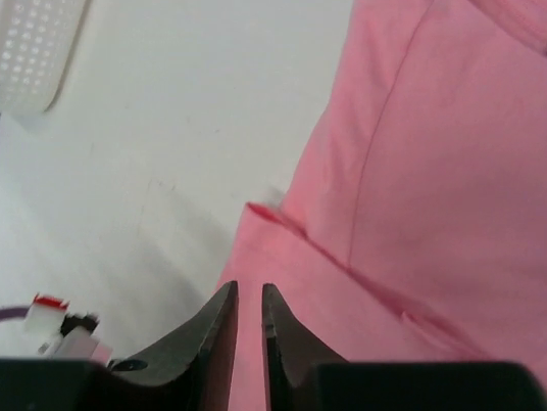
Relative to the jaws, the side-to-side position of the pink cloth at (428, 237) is 3.6 inches right.
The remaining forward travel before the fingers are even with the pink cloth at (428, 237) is 2.3 inches.
